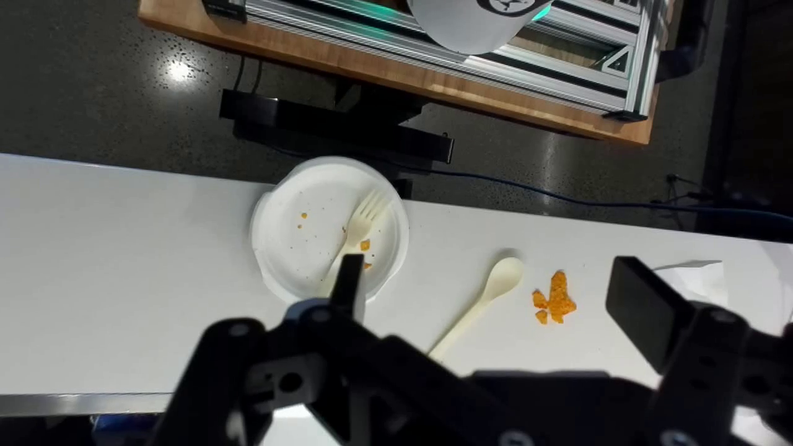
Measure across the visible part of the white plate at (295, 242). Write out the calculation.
Actual size: about 15.0 cm
Edge pixels: (250, 232), (408, 226)
Size in pixels = sqrt((408 - 250)^2 + (232 - 226)^2) = 158 px
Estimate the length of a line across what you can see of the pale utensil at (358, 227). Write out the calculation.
Actual size: about 10.6 cm
Edge pixels: (321, 283), (381, 193)
Size in pixels = sqrt((381 - 321)^2 + (283 - 193)^2) = 108 px
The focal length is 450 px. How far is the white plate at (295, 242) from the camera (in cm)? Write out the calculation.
Distance = focal length * actual size / size in pixels = 450 * 15.0 / 158 = 42.7 cm
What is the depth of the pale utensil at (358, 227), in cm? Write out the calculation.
Distance = focal length * actual size / size in pixels = 450 * 10.6 / 108 = 44.2 cm
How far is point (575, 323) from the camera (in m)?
0.53
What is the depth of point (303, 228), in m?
0.44
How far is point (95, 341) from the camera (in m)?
0.40
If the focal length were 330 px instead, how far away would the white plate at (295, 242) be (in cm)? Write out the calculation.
Distance = focal length * actual size / size in pixels = 330 * 15.0 / 158 = 31.3 cm
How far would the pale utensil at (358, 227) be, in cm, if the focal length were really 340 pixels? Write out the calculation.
Distance = focal length * actual size / size in pixels = 340 * 10.6 / 108 = 33.4 cm
